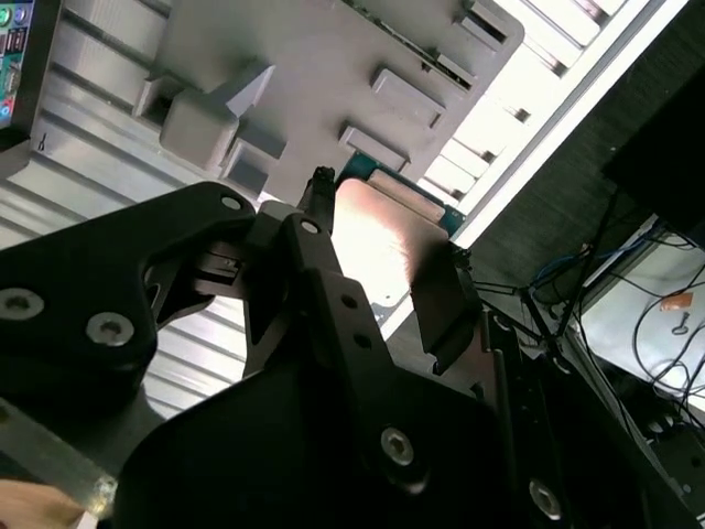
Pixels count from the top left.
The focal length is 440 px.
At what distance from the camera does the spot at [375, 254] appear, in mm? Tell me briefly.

From where the picture was taken, the spot at [375, 254] is about 151 mm away.

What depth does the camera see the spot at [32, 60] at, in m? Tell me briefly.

From the lens, the spot at [32, 60] is about 0.304 m away.

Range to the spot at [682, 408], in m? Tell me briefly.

The range from the camera to the spot at [682, 408] is 1.625 m.

